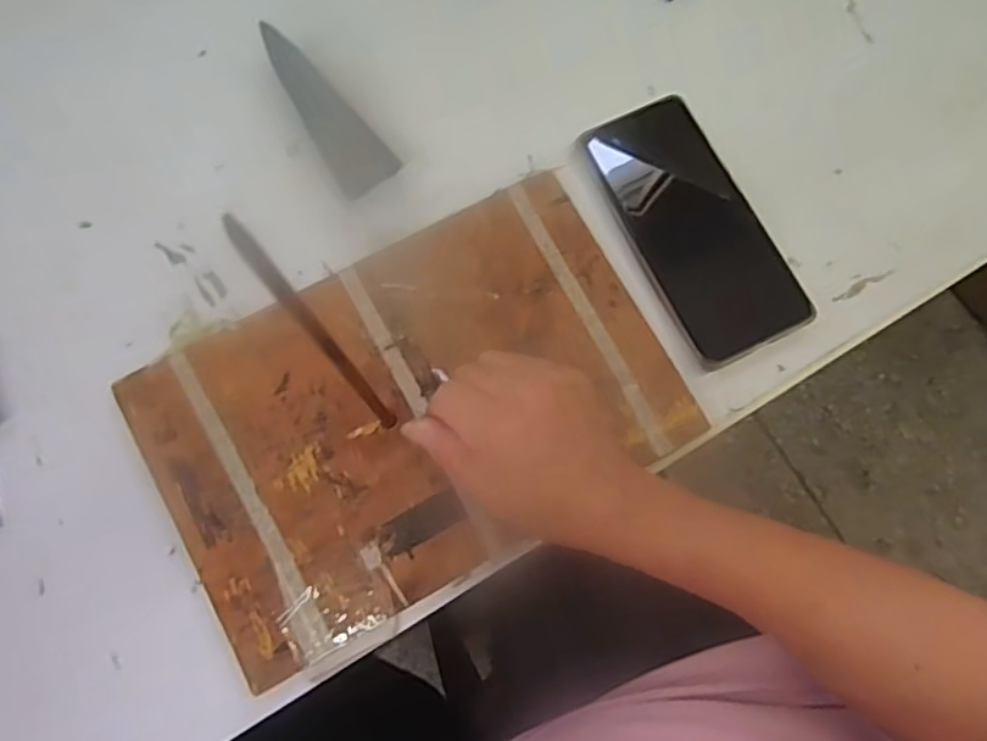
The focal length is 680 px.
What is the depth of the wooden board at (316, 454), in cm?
36.9
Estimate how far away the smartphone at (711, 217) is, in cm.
39.6
